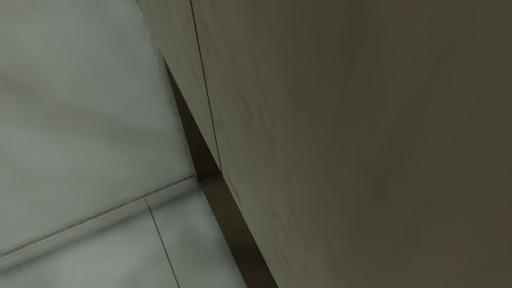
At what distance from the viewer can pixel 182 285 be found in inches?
48.97

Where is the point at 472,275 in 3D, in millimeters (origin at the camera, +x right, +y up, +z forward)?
(61, -37, 122)

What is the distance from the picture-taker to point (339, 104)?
0.159m

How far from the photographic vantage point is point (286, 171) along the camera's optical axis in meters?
0.263

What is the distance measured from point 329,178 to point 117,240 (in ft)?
4.090

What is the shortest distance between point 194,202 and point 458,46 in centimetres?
133.2

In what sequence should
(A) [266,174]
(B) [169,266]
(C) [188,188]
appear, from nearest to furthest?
(A) [266,174], (B) [169,266], (C) [188,188]

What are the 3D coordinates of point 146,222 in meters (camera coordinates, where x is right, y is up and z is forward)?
(-0.345, -0.247, 1.352)

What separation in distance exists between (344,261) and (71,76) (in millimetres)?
782

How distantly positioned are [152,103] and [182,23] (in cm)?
64.5

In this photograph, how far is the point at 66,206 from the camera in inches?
46.83

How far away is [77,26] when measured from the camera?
0.778 metres

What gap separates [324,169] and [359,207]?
0.028m

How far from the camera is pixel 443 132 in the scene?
109 mm

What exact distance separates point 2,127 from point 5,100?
77 millimetres

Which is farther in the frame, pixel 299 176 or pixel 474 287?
pixel 299 176

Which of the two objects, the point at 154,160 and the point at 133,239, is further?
the point at 133,239

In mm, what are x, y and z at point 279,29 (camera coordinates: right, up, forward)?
(10, 49, 185)

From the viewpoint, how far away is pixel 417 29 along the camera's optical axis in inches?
4.07

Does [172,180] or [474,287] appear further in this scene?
[172,180]

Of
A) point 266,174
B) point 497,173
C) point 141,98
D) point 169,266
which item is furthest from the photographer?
point 169,266

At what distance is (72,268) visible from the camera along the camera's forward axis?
127.8 cm

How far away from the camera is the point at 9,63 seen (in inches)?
30.51
